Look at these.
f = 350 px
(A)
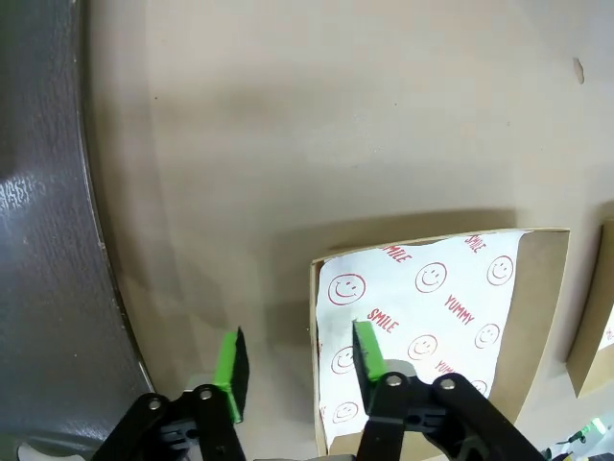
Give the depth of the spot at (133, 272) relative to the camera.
The range from the camera to the spot at (133, 272) is 0.152 m.
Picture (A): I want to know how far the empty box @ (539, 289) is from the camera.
In camera coordinates, the empty box @ (539, 289) has a depth of 0.160 m.
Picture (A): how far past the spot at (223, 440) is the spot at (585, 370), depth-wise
The range offset of the spot at (585, 370) beyond the spot at (223, 440) is 0.107 m.
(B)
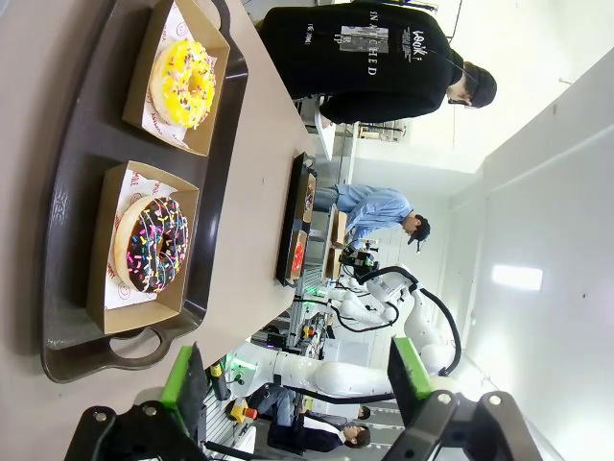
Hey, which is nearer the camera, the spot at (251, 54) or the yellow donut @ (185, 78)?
Checking the spot at (251, 54) against the yellow donut @ (185, 78), the one with less depth is the yellow donut @ (185, 78).
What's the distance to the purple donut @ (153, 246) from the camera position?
The purple donut @ (153, 246) sits 0.291 m from the camera.
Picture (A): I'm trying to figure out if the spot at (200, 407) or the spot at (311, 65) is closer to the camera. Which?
For the spot at (200, 407) versus the spot at (311, 65), closer to the camera is the spot at (200, 407).
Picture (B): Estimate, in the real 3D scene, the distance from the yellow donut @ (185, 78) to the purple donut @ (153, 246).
The real-world distance between the yellow donut @ (185, 78) and the purple donut @ (153, 246) is approximately 0.162 m.
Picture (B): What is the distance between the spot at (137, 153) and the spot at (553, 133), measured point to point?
The distance of the spot at (137, 153) from the spot at (553, 133) is about 2.987 m.
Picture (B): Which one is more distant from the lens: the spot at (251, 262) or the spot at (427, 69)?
In terms of distance to the camera, between the spot at (251, 262) and the spot at (427, 69) the larger belongs to the spot at (427, 69).
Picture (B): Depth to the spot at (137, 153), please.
From the lens, the spot at (137, 153) is about 0.306 m away.
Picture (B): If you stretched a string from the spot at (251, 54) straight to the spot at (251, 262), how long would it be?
The direct distance between the spot at (251, 54) and the spot at (251, 262) works out to 0.413 m.
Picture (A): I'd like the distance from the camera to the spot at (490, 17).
From the lens, the spot at (490, 17) is about 0.132 m away.
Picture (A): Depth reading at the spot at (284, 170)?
The distance between the lens and the spot at (284, 170) is 0.146 m.
